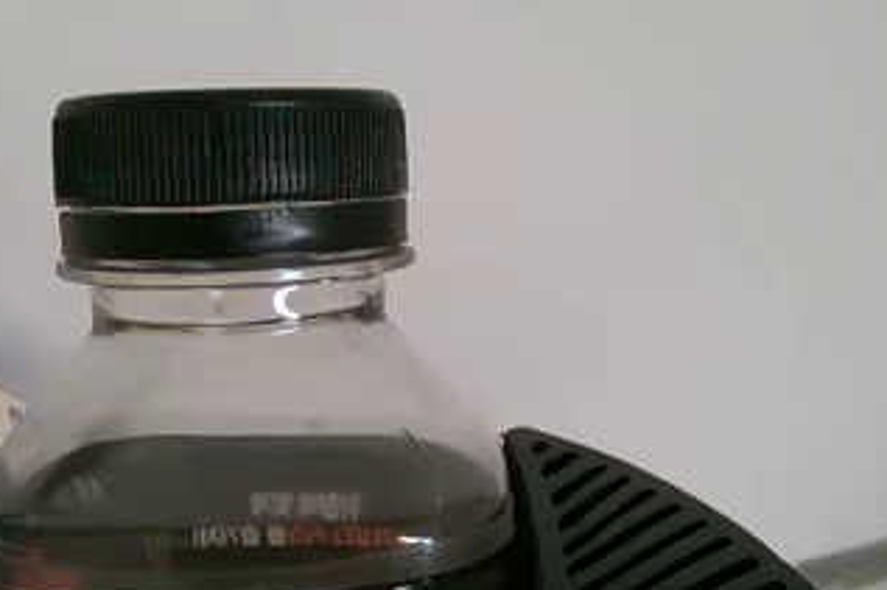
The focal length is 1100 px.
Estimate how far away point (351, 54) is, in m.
0.61
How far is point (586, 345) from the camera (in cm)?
91.6
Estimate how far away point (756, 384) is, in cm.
102.2
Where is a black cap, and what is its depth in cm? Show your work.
Pixel: (166, 174)
Edge pixels: (229, 90), (229, 258)
Apparent span = 258 - 90 = 168 px
True span ≈ 1.5 cm
Depth = focal length * true span / apparent span = 1100 * 1.5 / 168 = 9.8 cm
